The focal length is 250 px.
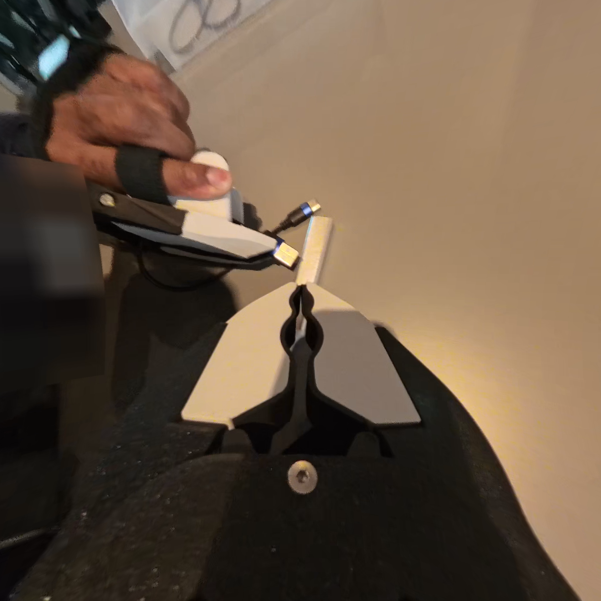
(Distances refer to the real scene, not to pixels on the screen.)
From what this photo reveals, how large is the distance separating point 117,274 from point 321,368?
9.91 inches

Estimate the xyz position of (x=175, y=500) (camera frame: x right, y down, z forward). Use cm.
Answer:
(-2.3, 3.7, 4.6)

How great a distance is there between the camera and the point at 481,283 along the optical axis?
144 millimetres

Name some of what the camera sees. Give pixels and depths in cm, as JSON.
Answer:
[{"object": "silver hub", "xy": [315, 249], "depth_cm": 18.0}, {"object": "pale desk", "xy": [455, 162], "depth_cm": 16.9}]

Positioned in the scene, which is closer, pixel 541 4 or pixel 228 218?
pixel 228 218

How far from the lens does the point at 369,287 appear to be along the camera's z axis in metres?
0.164

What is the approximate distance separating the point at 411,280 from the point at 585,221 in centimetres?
9.3

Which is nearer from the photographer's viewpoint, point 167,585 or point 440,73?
point 167,585

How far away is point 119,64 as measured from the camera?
0.147 metres

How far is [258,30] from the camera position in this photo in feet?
0.947

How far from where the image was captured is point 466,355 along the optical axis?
137 mm

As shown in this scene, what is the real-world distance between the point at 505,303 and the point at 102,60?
26.8 cm

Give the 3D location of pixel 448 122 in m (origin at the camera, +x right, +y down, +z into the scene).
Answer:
(0.105, -0.127, 0.179)

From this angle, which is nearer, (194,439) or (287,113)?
(194,439)

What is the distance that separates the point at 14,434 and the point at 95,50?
0.275 m

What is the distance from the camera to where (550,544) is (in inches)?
4.23

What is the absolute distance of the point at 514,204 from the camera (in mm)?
150

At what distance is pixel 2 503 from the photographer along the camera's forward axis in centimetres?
17.3
